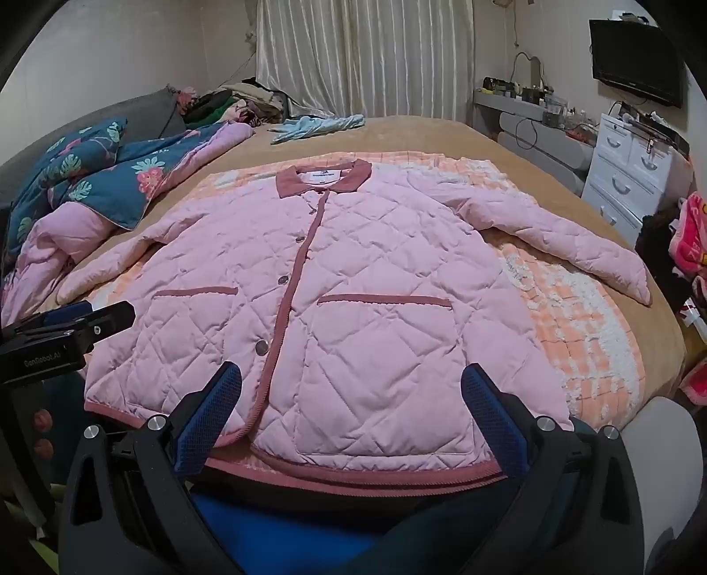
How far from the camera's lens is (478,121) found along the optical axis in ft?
7.606

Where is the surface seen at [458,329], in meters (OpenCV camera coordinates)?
(0.104, 0.038, 0.249)

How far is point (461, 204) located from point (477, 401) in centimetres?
40.8

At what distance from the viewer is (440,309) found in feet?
0.881

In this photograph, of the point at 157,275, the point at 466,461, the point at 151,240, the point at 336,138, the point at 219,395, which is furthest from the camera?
the point at 336,138

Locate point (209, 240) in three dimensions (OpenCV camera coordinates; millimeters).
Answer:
(-250, -88, 425)

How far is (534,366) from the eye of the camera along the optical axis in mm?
193

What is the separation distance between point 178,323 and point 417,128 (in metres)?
1.352

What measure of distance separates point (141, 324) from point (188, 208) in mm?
377

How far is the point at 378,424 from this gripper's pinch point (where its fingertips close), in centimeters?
9.8

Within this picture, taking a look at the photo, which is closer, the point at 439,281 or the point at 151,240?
the point at 439,281

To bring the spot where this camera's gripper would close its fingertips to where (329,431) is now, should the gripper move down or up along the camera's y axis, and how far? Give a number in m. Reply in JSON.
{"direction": "down", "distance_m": 0.077}

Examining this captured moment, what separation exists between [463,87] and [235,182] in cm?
270.7

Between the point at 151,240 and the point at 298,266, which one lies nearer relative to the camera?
the point at 298,266

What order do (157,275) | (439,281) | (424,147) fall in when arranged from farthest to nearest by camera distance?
1. (424,147)
2. (157,275)
3. (439,281)

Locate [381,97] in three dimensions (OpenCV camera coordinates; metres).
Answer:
(0.308, -1.979, 2.273)

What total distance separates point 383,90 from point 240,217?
2.621 metres

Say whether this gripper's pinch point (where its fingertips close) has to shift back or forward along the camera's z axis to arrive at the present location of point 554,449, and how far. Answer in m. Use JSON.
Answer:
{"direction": "back", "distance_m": 0.081}

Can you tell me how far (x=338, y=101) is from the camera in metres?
2.309

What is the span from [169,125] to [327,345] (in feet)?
7.520

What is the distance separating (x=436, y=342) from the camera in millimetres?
241

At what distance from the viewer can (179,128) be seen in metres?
1.598

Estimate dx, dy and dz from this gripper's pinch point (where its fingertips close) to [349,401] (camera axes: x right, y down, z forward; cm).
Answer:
(-0.3, 5.4, 7.9)

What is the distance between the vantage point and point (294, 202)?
51.9cm

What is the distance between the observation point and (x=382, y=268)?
13.11 inches

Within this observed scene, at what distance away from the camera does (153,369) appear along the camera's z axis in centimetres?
24.0
